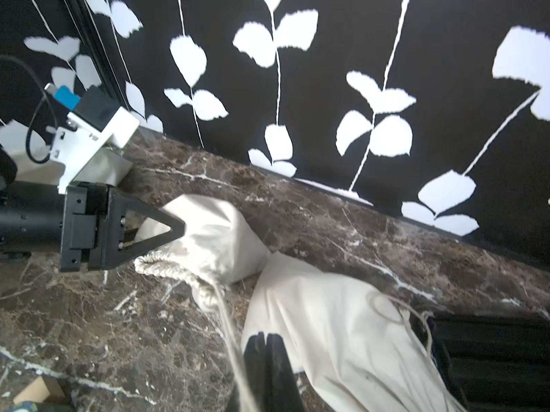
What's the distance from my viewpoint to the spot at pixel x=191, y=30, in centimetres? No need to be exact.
49

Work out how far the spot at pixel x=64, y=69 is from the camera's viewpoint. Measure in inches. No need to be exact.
22

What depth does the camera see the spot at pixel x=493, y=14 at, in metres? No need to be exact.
0.32

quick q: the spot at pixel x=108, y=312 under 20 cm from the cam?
nope

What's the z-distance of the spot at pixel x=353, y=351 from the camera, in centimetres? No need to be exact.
26

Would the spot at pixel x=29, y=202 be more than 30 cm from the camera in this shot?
nope

